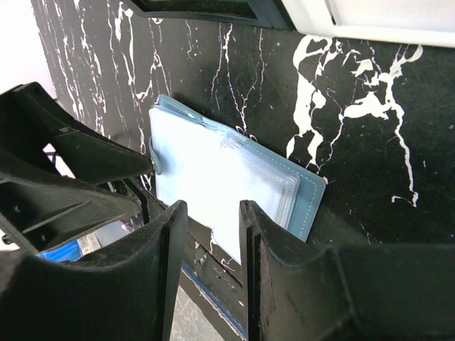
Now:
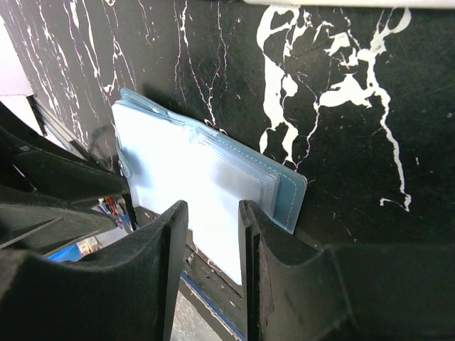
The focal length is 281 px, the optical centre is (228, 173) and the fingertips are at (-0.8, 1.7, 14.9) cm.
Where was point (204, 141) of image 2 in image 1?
[233, 145]
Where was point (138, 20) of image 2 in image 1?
[183, 37]
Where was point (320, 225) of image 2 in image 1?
[337, 221]
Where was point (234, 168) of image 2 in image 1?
[260, 169]
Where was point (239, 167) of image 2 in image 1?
[265, 168]
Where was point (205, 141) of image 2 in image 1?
[235, 145]
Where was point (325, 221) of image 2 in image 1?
[342, 217]
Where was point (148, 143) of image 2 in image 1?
[180, 145]
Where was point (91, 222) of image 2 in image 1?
[117, 206]
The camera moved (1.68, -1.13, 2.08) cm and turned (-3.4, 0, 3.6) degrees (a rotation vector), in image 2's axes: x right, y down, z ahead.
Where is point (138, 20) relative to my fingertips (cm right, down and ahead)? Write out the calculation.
Match in image 1: (183, 37)
Lens distortion: small
Corrected for the turn = (183, 37) rotated by (3.4, 0, -3.6) degrees = (172, 19)
Parallax in x = 172 − 138 = 34 px
Pixels from centre = 172 − 228 = -56 px
Depth = (focal length × move right − pixels from centre × move ahead) ÷ parallax = (281 × 1.68 − (-56) × 2.08) ÷ 34 = (472.08 − (-116.48)) ÷ 34 = 588.56 ÷ 34 = 17.3 cm
Right of the camera ≈ -5.6 cm
Down from the camera ≈ -9.6 cm
Offset = (right, down, depth) − fingertips = (-5.6, -9.6, 17.3) − (-0.8, 1.7, 14.9) = (-4.8, -11.3, 2.4) cm
Would the fingertips close on that exact spot? no
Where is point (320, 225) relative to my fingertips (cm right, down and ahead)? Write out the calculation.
Match in image 1: (337, 221)
Lens distortion: small
Corrected for the turn = (337, 221) rotated by (3.4, 0, -3.6) degrees = (338, 197)
Parallax in y = 197 − 225 = -28 px
Pixels from centre = 197 − 173 = 24 px
Depth = (focal length × move down − pixels from centre × move ahead) ÷ parallax = (281 × (-1.13) − 24 × 2.08) ÷ (-28) = (-317.53 − 49.92) ÷ (-28) = -367.45 ÷ (-28) = 13.1 cm
Right of the camera = (x − centre x) × depth ÷ focal length = (320 − 228) × 13.1 ÷ 281 = 4.3 cm
Down from the camera = (y − centre y) × depth ÷ focal length = (225 − 173) × 13.1 ÷ 281 = 2.4 cm
Offset = (right, down, depth) − fingertips = (4.3, 2.4, 13.1) − (-0.8, 1.7, 14.9) = (5.1, 0.7, -1.8) cm
Would the fingertips close on that exact spot? no
